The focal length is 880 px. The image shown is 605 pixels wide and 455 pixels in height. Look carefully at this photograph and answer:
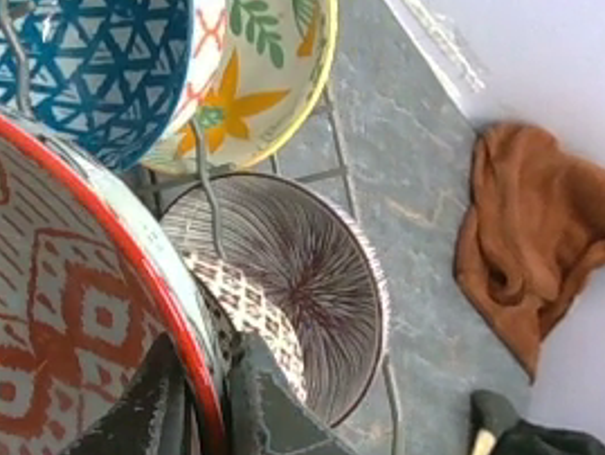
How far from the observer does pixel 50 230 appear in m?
0.156

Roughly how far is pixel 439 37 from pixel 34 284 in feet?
2.086

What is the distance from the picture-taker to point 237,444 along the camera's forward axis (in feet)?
0.309

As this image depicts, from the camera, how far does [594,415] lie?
833mm

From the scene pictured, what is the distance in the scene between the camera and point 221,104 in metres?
0.390

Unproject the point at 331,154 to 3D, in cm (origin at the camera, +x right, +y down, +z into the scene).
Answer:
(1.8, -4.8, 58.7)

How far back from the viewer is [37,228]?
0.157 metres

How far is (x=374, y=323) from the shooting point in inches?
13.46

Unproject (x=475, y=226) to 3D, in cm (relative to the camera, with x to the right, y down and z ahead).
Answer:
(14.5, 0.0, 76.1)

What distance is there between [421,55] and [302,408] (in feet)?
2.187

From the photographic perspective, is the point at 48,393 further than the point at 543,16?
No

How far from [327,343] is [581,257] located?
1.937 ft

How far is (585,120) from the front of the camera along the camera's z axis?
0.841m

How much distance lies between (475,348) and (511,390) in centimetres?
8.1

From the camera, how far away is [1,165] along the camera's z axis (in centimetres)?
15.1

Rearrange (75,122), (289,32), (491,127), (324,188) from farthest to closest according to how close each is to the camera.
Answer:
(491,127) → (324,188) → (289,32) → (75,122)

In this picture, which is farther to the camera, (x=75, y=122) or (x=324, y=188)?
(x=324, y=188)

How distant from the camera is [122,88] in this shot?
348 mm

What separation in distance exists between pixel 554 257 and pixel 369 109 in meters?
0.325

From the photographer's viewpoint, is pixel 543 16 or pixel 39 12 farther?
pixel 543 16

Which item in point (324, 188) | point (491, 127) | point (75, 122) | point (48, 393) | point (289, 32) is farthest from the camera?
point (491, 127)

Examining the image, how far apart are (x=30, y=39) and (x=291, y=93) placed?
0.357 ft

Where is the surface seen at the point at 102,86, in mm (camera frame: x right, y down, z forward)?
(-81, -57, 351)
